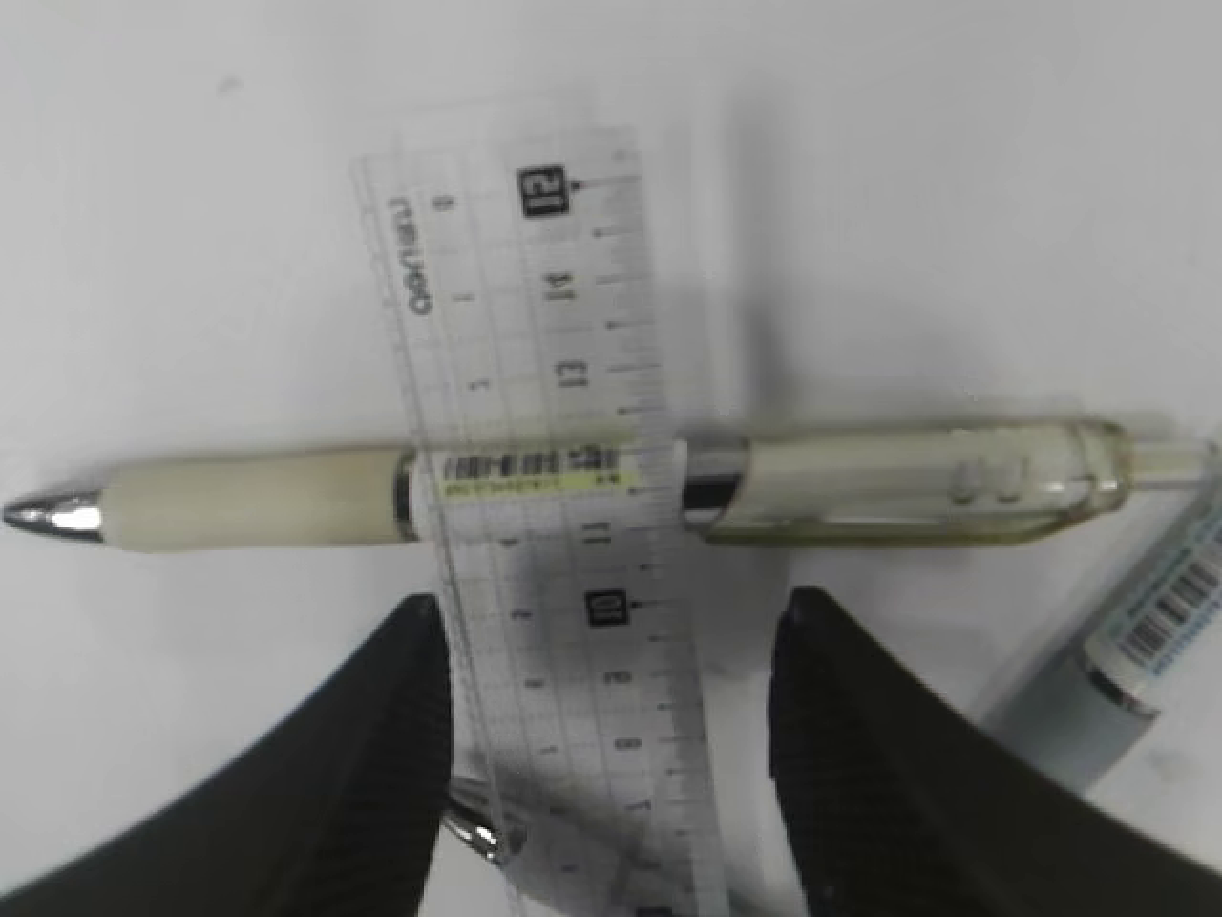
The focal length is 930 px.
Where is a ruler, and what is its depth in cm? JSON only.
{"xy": [506, 247], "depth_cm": 9.9}
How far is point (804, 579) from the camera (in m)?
0.12
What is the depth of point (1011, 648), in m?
0.12
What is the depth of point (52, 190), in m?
0.11
